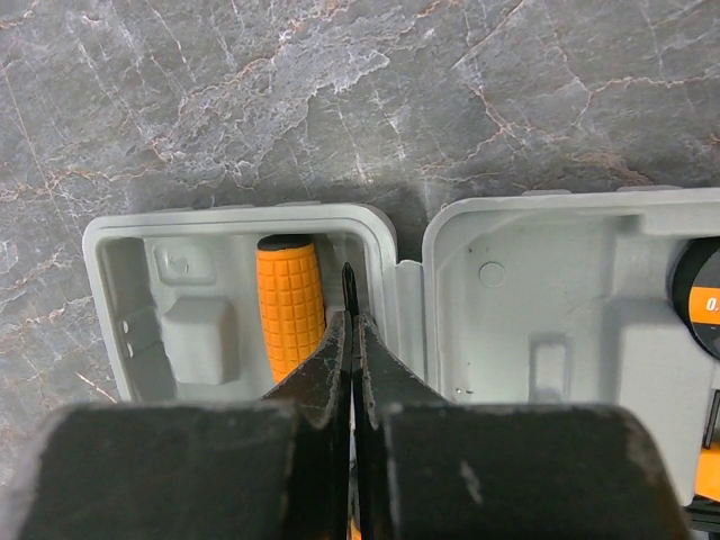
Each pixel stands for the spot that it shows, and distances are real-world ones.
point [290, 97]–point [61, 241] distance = 0.132 metres
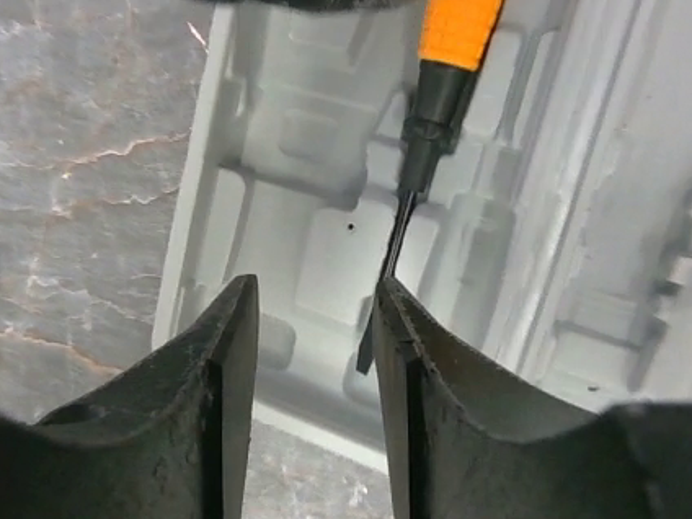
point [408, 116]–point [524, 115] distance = 0.037 metres
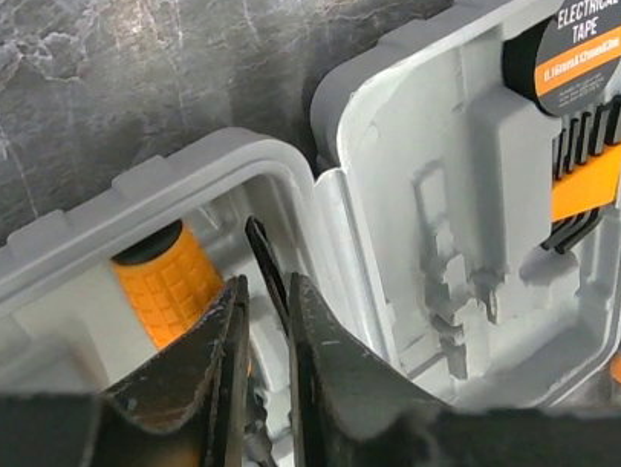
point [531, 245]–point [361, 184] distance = 0.079 metres
